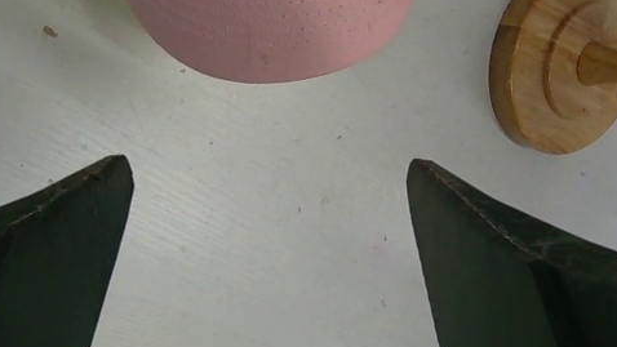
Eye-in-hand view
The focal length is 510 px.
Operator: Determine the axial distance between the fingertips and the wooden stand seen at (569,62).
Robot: 189 mm
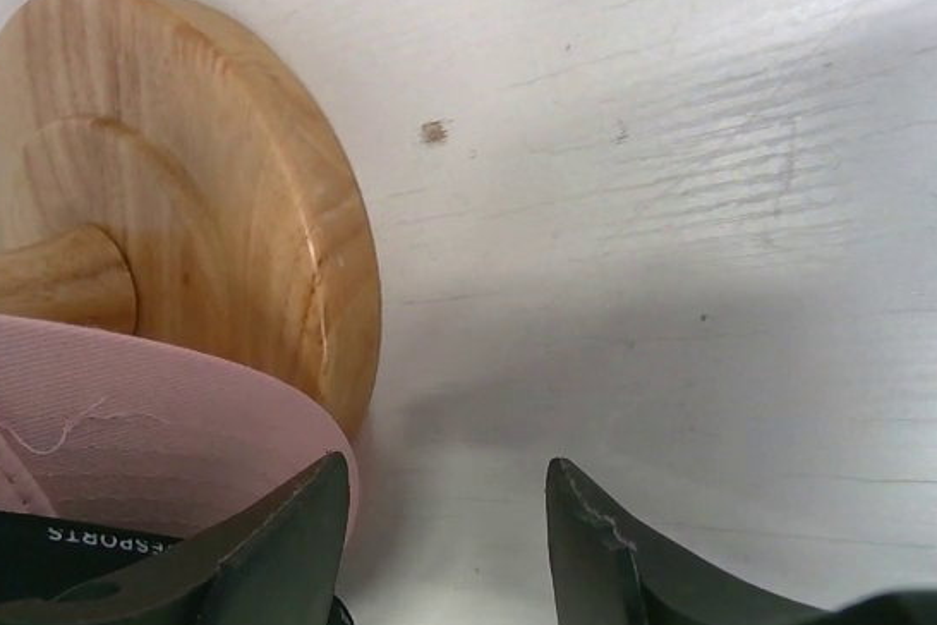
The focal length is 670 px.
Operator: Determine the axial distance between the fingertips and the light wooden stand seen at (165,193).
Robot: 63 mm
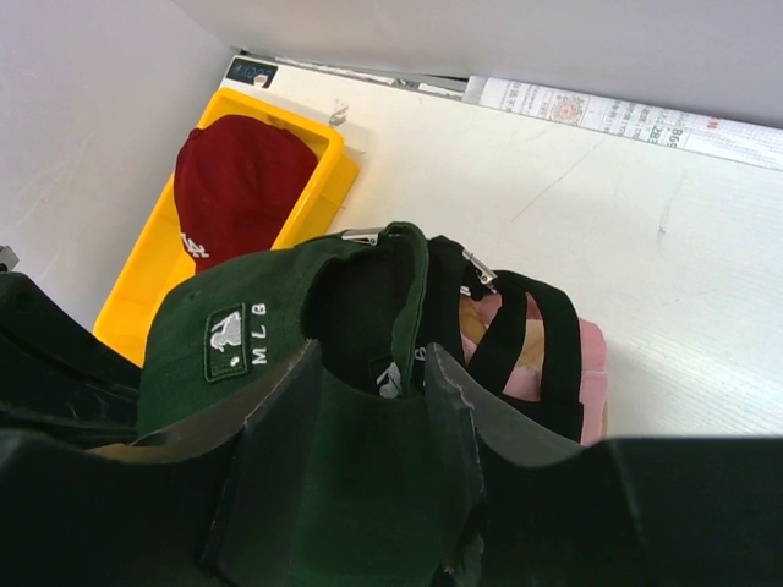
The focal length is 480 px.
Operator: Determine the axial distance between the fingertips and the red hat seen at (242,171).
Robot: 353 mm
